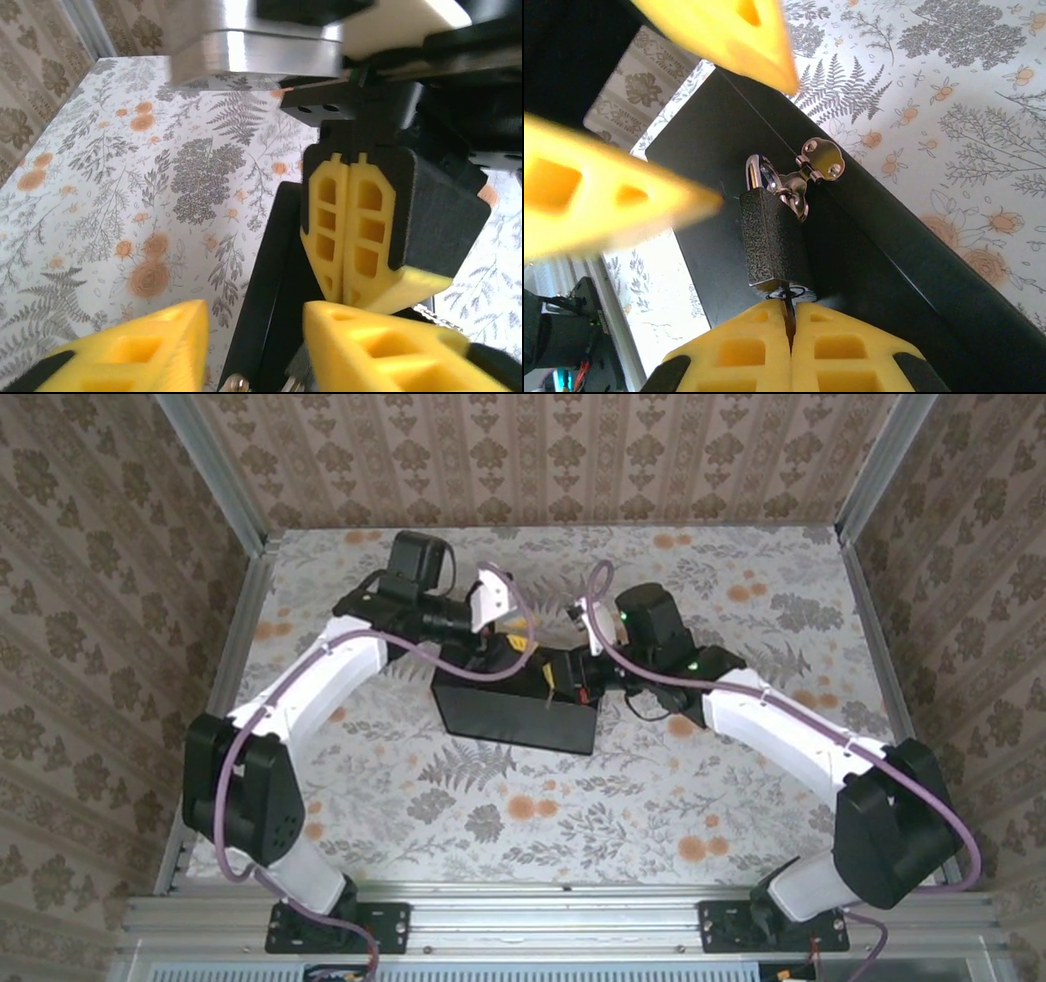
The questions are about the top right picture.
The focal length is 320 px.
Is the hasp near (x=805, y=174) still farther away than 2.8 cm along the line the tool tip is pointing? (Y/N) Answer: Y
